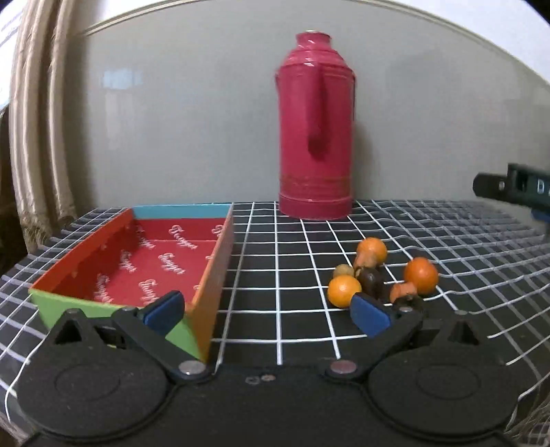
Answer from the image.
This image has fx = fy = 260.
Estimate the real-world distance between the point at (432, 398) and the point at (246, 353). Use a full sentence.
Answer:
The distance of the point at (432, 398) from the point at (246, 353) is about 0.171m.
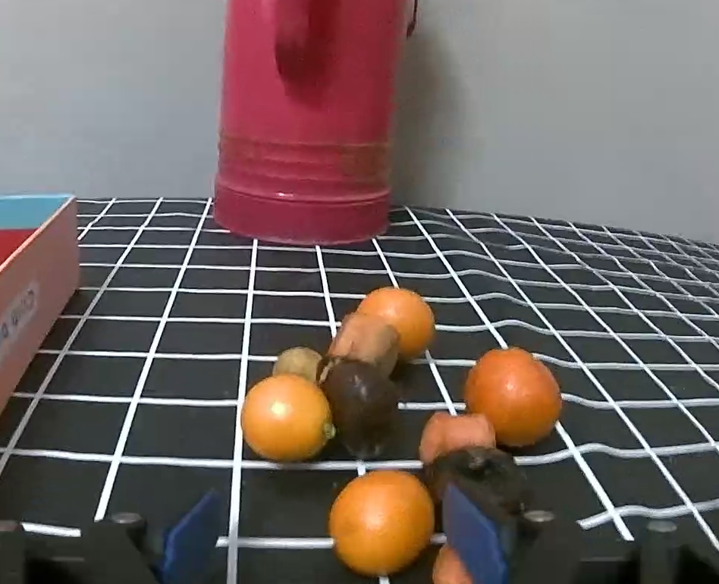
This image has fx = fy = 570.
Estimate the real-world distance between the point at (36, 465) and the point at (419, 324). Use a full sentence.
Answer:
The distance of the point at (36, 465) from the point at (419, 324) is about 0.180m.
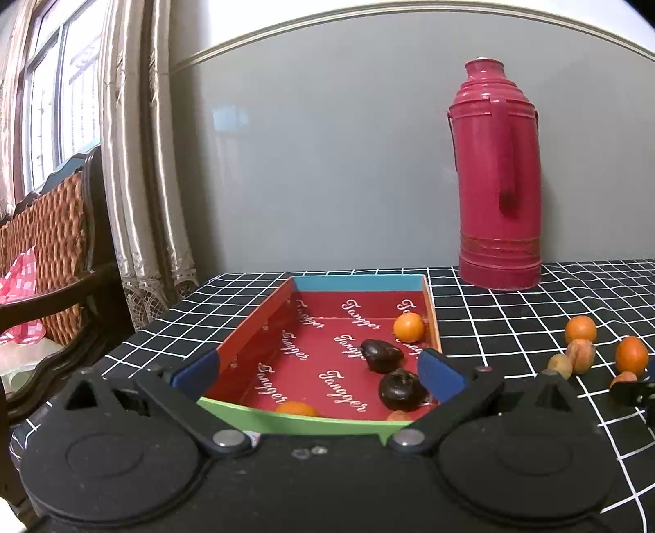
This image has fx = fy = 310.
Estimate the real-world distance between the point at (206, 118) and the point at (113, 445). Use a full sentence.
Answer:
The distance of the point at (206, 118) from the point at (113, 445) is about 0.728m.
